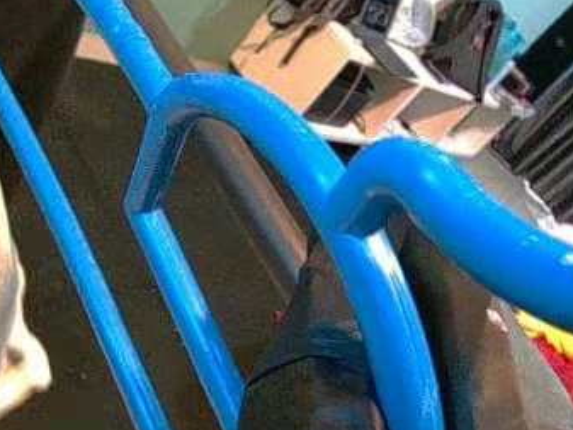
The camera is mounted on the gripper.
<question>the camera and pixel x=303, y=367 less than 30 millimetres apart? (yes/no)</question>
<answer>no</answer>
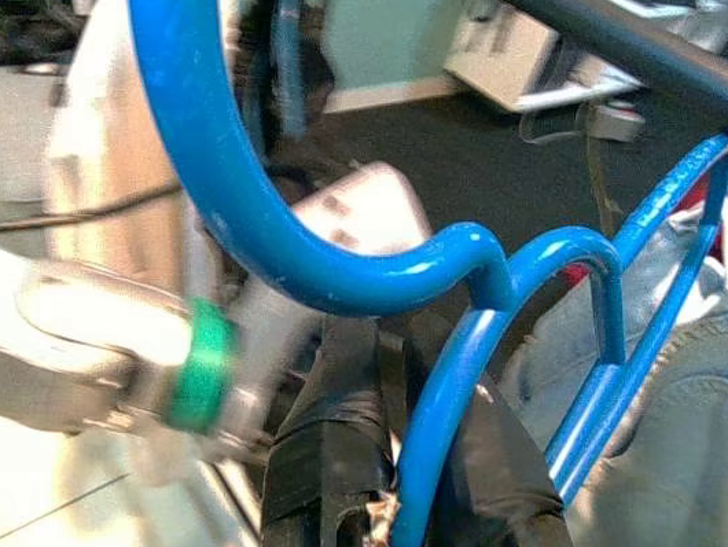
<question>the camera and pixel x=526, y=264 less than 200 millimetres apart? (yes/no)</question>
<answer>yes</answer>
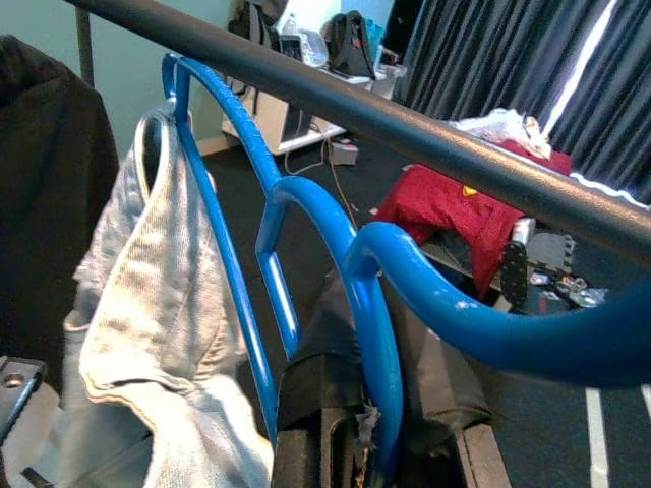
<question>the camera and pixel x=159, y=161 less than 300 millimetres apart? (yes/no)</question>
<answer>yes</answer>
